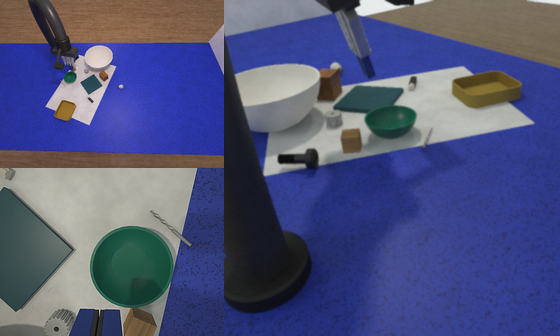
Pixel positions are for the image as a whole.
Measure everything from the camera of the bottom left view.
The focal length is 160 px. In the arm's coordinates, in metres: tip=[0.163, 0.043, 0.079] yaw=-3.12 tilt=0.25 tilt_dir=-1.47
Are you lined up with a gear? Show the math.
Gear: pixel (60, 321)
Where the gripper would land: (109, 279)
Gap right in the image ≈ -0.056 m
Gap up in the image ≈ -0.049 m
Image right, in the arm's axes = (cos(yaw), sin(yaw)) = (cos(-3.12), sin(-3.12)) = (-1.000, -0.022)
Image up, in the arm's axes = (-sin(yaw), cos(yaw)) = (0.022, -1.000)
Move = gap right * image right + gap up * image up = -0.056 * (-1.000, -0.022) + (-0.049) * (0.022, -1.000) = (0.055, 0.050) m
Goal = tip + move = (0.163, 0.043) + (0.055, 0.050) = (0.218, 0.093) m
Length of the move = sqrt(0.055^2 + 0.050^2) = 0.074 m
Lined up (within 0.02 m)? 0.074 >= 0.02, so no
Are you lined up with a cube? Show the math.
Cube: pixel (139, 323)
Where the gripper would land: (109, 279)
Gap right in the image ≈ 0.034 m
Gap up in the image ≈ -0.044 m
Image right, in the arm's axes = (cos(yaw), sin(yaw)) = (cos(-3.12), sin(-3.12)) = (-1.000, -0.022)
Image up, in the arm's axes = (-sin(yaw), cos(yaw)) = (0.022, -1.000)
Move = gap right * image right + gap up * image up = 0.034 * (-1.000, -0.022) + (-0.044) * (0.022, -1.000) = (-0.035, 0.043) m
Goal = tip + move = (0.163, 0.043) + (-0.035, 0.043) = (0.128, 0.086) m
Length of the move = sqrt((-0.035)^2 + 0.043^2) = 0.055 m
Lined up (within 0.02 m)? 0.055 >= 0.02, so no
